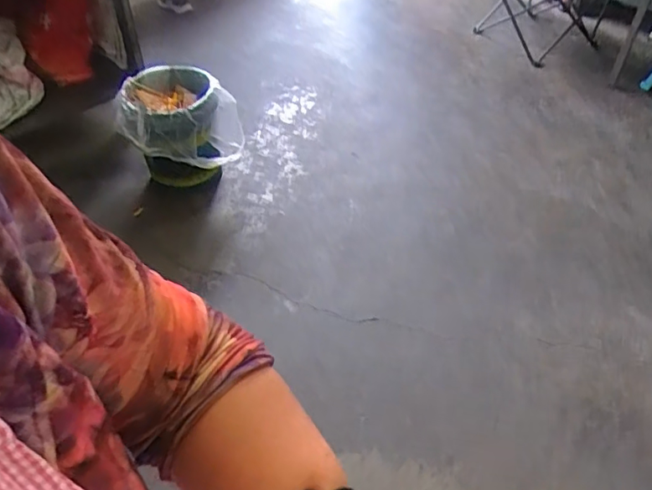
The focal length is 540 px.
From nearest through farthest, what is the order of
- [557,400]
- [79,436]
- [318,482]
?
1. [79,436]
2. [318,482]
3. [557,400]

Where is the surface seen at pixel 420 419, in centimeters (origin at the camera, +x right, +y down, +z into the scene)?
(24.6, 45.3, 142.0)

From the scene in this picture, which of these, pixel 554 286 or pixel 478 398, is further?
pixel 554 286

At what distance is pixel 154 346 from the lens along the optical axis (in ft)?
0.96

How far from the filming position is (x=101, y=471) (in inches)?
9.10

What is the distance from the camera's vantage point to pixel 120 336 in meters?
0.27

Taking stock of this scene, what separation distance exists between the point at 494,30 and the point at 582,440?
6.364 feet

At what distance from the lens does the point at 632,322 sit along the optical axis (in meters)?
1.63

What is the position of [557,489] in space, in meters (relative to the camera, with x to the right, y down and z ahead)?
(0.547, 0.576, 1.285)

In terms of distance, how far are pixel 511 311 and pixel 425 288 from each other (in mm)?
287

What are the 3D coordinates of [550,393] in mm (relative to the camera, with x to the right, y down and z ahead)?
(616, 407, 1497)

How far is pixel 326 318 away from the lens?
1604 mm

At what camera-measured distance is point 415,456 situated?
52.42 inches

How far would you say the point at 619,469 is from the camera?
130.5cm

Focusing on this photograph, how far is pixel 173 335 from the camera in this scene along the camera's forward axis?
30.9cm

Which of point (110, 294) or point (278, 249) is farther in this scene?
point (278, 249)

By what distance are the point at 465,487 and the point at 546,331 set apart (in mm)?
544

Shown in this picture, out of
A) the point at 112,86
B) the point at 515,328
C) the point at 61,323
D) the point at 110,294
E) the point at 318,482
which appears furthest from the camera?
the point at 112,86

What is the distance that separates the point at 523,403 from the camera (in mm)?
1493

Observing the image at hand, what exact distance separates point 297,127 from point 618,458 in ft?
5.18

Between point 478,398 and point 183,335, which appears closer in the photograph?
point 183,335

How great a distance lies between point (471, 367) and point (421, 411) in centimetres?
24.6

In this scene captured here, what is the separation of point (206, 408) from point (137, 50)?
200.4 cm
